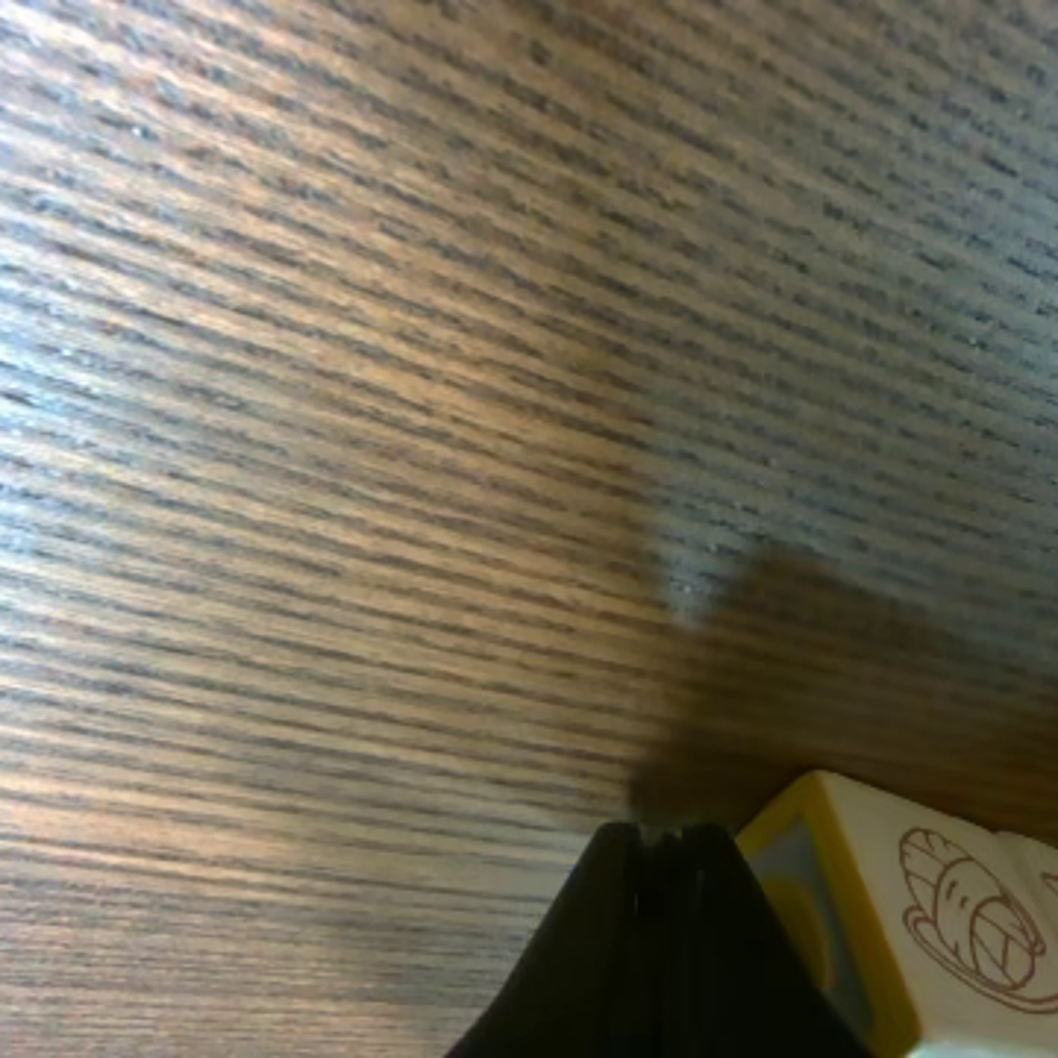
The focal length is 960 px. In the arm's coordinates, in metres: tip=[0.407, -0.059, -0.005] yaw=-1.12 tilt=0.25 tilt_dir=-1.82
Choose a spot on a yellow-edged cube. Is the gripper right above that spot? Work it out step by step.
Yellow-edged cube: at (909, 927)
Where the gripper would land: (650, 802)
Gap right in the image ≈ 0.021 m
Gap up in the image ≈ 0.002 m
Image right, in the arm's axes = (cos(yaw), sin(yaw)) = (cos(-1.12), sin(-1.12)) = (0.436, -0.900)
Image up, in the arm's axes = (-sin(yaw), cos(yaw)) = (0.900, 0.436)
Move = gap right · image right + gap up · image up = 0.021 · (0.436, -0.900) + 0.002 · (0.900, 0.436) = (0.011, -0.018) m
Target = tip + move = (0.407, -0.059) + (0.011, -0.018) = (0.418, -0.077) m
Distance to move = √(0.011² + (-0.018)²) = 0.021 m
Lined up (within 0.02 m)? 0.021 ≥ 0.02, so no
